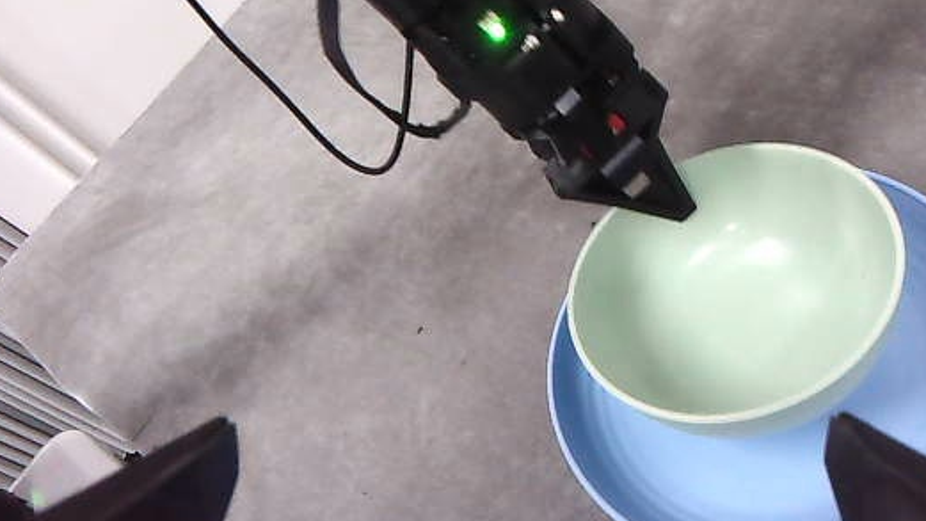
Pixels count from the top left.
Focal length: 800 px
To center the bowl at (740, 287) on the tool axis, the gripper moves 0.097 metres right and 0.079 metres down.
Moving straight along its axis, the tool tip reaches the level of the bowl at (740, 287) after 0.236 metres.
